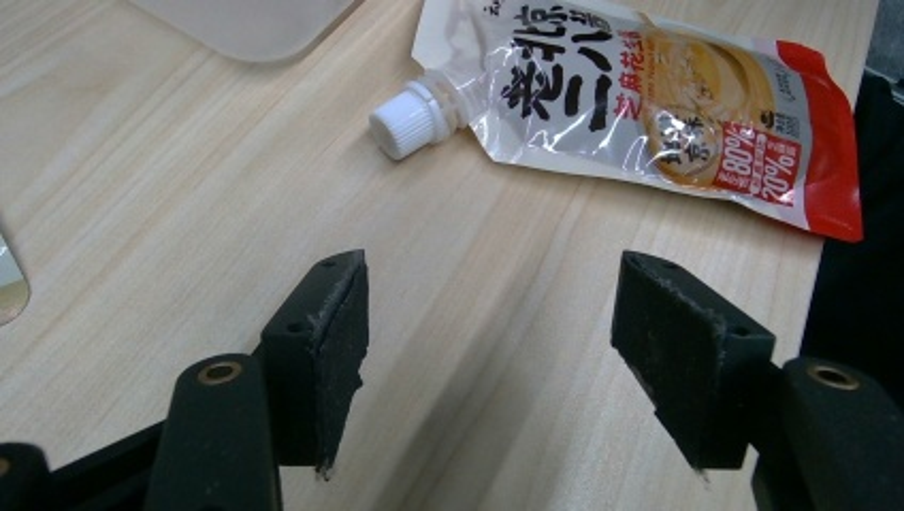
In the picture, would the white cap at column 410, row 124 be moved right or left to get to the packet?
right
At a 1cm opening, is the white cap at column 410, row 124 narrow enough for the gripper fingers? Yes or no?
No
